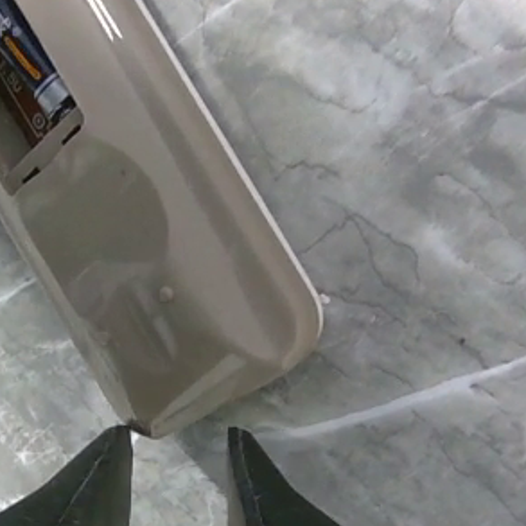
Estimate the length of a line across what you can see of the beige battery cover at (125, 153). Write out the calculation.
Real span: about 4.5 cm
Opposite edges: (5, 226), (204, 107)
Apparent span = sqrt((204 - 5)^2 + (226 - 107)^2) = 232 px
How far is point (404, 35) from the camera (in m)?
0.11
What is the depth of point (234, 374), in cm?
12.6
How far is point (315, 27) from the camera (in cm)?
11.9
